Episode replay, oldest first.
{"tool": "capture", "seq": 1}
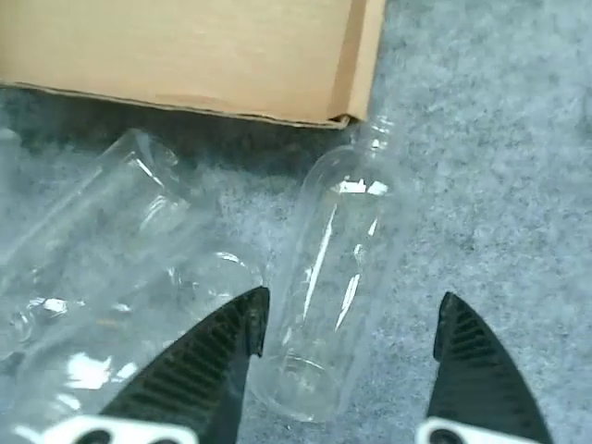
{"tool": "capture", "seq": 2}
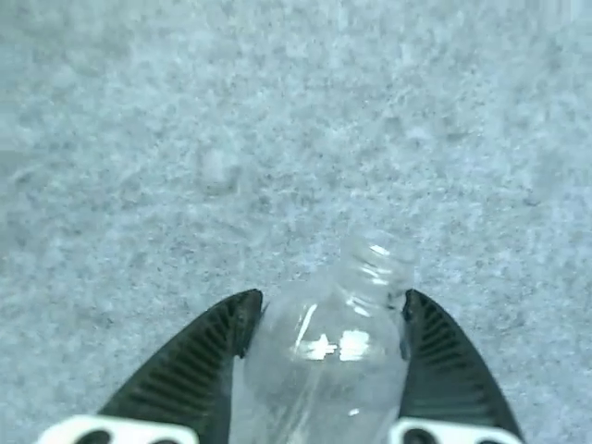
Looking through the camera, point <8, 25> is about 13 cm away.
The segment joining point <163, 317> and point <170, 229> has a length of 3 cm.
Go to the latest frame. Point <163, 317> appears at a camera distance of 15 cm.
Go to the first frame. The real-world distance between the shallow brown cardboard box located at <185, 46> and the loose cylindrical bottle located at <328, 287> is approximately 11 cm.
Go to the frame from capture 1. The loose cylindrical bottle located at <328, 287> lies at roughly 18 cm from the camera.
